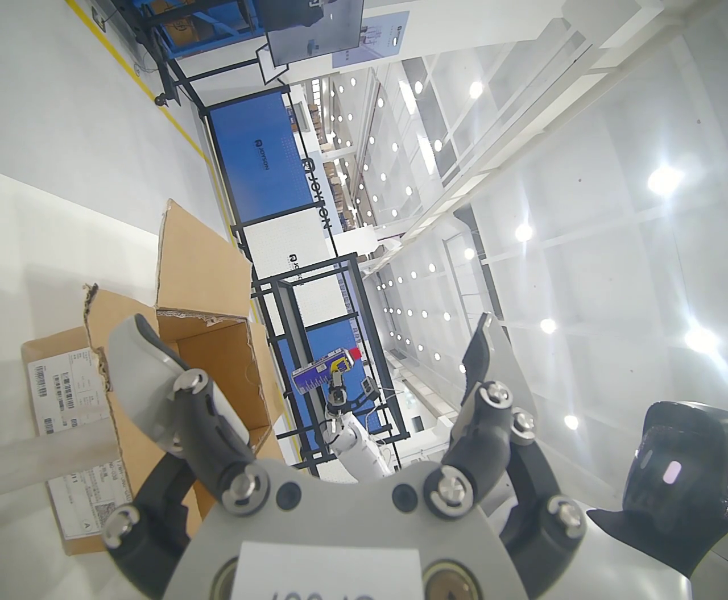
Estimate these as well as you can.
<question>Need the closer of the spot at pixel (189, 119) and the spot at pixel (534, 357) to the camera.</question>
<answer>The spot at pixel (189, 119)</answer>
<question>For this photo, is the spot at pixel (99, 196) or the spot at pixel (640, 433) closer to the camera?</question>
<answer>The spot at pixel (99, 196)</answer>
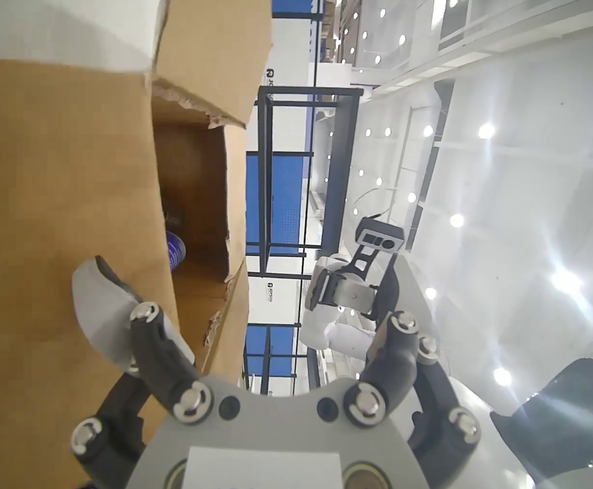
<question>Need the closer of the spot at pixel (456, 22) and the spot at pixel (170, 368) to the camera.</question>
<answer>The spot at pixel (170, 368)</answer>
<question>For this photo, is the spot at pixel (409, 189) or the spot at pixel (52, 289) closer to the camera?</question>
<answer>The spot at pixel (52, 289)</answer>
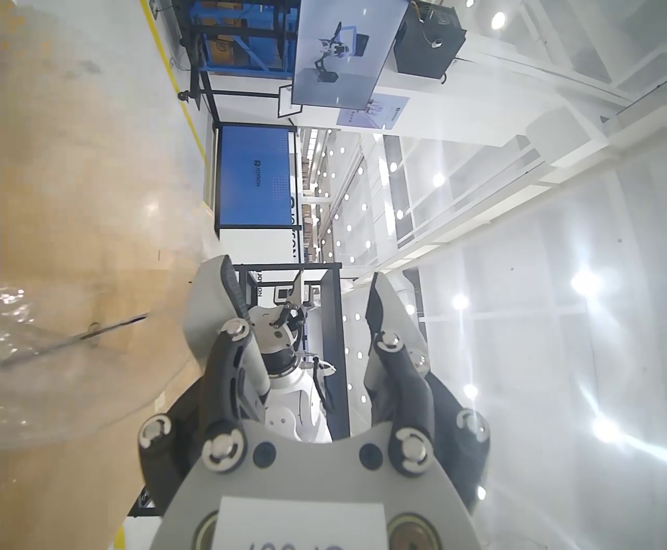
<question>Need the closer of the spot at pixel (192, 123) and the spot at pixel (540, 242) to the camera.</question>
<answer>The spot at pixel (192, 123)</answer>
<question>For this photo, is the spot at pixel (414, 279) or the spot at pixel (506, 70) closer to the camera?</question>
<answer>The spot at pixel (506, 70)</answer>
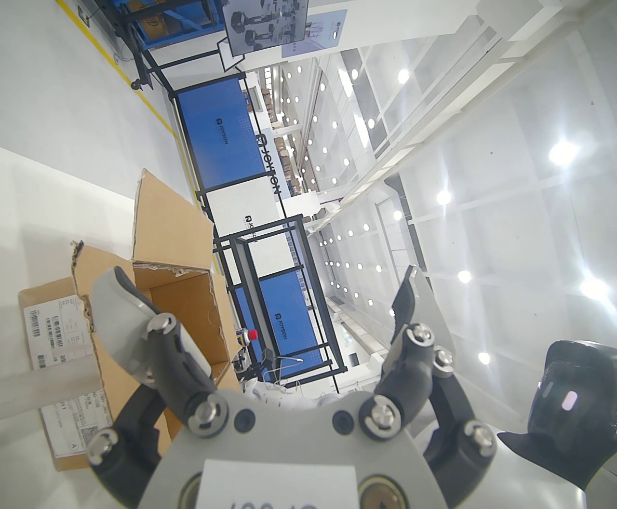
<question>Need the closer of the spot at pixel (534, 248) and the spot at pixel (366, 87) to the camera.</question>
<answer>The spot at pixel (534, 248)</answer>
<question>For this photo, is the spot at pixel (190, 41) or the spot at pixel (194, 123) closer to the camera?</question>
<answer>The spot at pixel (190, 41)</answer>
